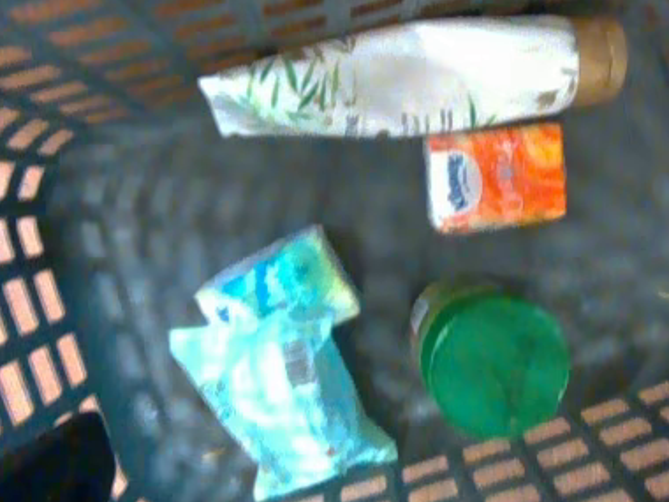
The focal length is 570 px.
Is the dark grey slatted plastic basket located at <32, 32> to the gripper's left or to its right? From what I can see, left.
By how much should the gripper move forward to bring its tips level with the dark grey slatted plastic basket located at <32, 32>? It's 12.3 centimetres.
